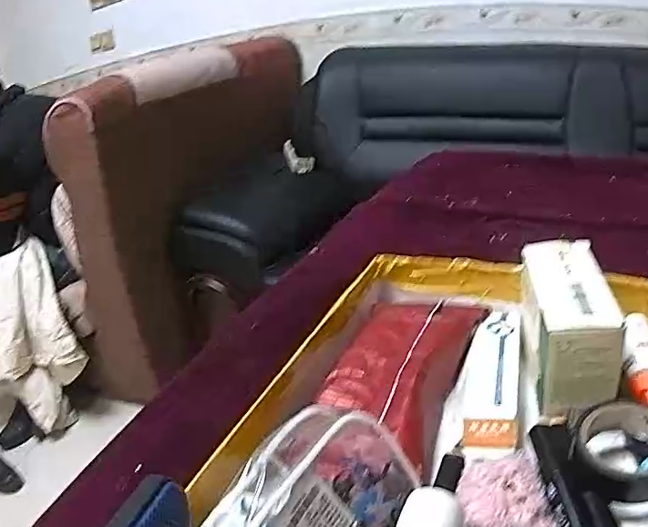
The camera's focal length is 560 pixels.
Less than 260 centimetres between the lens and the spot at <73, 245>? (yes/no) Yes.
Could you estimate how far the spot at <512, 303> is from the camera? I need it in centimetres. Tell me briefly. The spot at <512, 303> has a depth from the camera of 39.2 centimetres.
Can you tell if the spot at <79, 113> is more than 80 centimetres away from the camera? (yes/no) Yes.
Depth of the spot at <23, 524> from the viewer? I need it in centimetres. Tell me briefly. From the lens, the spot at <23, 524> is about 127.8 centimetres away.
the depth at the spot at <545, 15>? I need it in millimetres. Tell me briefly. The spot at <545, 15> appears at a camera distance of 1573 millimetres.
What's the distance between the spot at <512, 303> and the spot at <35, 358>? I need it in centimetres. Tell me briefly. A string stretched from the spot at <512, 303> to the spot at <35, 358> would measure 155.9 centimetres.
